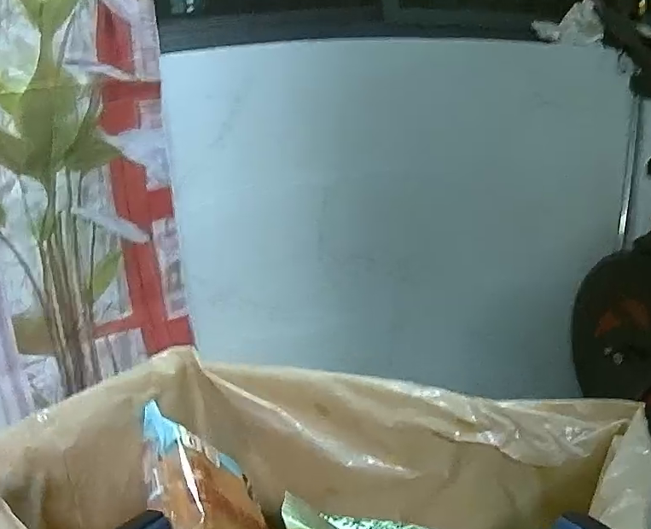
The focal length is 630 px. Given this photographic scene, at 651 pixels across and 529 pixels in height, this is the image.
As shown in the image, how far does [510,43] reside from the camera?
134.4 cm

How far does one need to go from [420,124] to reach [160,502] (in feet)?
3.618

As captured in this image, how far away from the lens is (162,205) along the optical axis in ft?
2.870

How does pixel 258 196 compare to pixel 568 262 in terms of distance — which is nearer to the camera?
pixel 258 196

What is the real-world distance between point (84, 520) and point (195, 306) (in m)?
0.888

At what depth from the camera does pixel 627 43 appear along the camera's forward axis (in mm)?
1056

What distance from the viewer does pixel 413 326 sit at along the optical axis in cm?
139.8

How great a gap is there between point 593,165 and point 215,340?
3.251 feet

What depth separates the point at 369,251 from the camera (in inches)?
52.14

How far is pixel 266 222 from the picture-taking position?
4.031 feet

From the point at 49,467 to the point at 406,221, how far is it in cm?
109.4

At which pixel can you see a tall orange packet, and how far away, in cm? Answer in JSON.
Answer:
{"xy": [204, 490], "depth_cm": 33.8}

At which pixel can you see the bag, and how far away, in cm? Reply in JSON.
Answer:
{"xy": [417, 421], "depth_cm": 33.0}

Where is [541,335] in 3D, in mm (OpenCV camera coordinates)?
(537, 169, 1515)

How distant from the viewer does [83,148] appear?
75.2 cm

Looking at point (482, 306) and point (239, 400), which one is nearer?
point (239, 400)

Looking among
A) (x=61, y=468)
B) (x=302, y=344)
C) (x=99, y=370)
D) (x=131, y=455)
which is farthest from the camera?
(x=302, y=344)

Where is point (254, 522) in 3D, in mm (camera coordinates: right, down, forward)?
(-43, 152, 353)

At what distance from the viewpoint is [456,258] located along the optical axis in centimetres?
139.5
